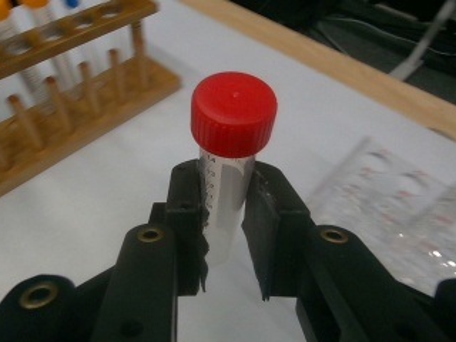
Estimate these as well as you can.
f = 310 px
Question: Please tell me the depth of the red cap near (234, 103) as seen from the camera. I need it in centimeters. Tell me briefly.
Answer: The depth of the red cap near (234, 103) is 6.0 centimeters.

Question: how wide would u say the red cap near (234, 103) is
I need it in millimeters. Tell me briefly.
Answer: The breadth of the red cap near (234, 103) is about 16 millimeters.

